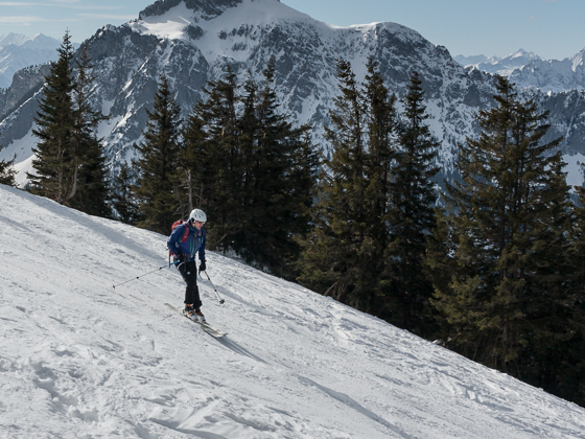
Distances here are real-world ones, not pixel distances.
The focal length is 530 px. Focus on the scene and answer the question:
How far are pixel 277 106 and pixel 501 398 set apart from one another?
23969mm

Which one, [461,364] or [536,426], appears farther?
[461,364]

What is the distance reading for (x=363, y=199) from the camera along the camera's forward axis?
27.7 meters

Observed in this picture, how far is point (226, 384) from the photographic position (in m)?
7.19

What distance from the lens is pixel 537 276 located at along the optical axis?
78.2ft

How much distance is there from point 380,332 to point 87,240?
8336 millimetres

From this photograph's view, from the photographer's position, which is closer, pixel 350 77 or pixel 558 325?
pixel 558 325

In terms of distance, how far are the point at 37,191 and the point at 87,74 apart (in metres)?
10.1

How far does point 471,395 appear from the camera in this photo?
11438 millimetres

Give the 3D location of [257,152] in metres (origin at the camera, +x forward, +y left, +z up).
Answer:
(32.46, 2.20, 4.09)

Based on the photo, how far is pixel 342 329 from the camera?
13.4 meters

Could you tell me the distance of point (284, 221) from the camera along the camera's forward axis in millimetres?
32958

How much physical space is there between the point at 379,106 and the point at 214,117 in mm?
10470

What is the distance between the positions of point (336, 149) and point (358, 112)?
88.0 inches

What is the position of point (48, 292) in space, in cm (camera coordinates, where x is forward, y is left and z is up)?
(896, 431, -128)

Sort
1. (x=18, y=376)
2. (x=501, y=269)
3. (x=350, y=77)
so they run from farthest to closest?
(x=350, y=77) > (x=501, y=269) > (x=18, y=376)

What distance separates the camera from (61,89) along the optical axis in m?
33.5

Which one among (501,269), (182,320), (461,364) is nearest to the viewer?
(182,320)

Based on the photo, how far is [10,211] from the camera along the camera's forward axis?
48.8ft

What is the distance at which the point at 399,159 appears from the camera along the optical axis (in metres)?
28.5

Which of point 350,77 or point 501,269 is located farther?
point 350,77

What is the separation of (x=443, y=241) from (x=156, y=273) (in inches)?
660

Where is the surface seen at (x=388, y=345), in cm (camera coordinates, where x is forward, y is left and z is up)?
(1325, -224, -303)
